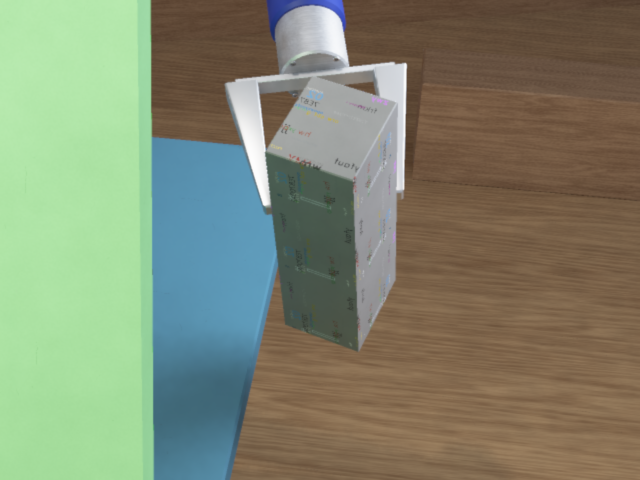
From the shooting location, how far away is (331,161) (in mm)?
801

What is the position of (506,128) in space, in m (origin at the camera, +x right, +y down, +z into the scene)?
(0.446, -0.267, 2.990)

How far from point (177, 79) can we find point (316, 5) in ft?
8.452

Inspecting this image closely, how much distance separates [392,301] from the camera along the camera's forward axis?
2598 mm

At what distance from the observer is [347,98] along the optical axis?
0.833m

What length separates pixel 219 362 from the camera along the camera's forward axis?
1010 millimetres

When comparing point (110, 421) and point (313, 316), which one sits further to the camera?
point (313, 316)

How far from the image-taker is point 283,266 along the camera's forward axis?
2.990 ft

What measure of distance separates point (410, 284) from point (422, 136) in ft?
1.643

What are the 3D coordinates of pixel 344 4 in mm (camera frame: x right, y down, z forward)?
(77, -741, 3936)

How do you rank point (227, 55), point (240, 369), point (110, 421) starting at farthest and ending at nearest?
point (227, 55), point (240, 369), point (110, 421)

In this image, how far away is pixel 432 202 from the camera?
9.800 feet

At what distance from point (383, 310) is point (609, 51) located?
174.1 cm

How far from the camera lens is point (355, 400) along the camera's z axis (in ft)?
7.541

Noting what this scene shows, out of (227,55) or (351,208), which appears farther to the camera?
(227,55)

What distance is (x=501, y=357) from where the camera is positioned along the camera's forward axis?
2447 mm

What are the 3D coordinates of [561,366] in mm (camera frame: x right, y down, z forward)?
(470, 246, 2433)

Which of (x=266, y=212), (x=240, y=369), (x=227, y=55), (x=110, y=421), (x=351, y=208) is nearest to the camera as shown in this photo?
(x=110, y=421)

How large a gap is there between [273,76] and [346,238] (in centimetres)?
19.4

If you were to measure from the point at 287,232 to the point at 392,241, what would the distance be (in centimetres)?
10.7

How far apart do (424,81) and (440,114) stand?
0.089 m

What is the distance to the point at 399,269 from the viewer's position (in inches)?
106.71
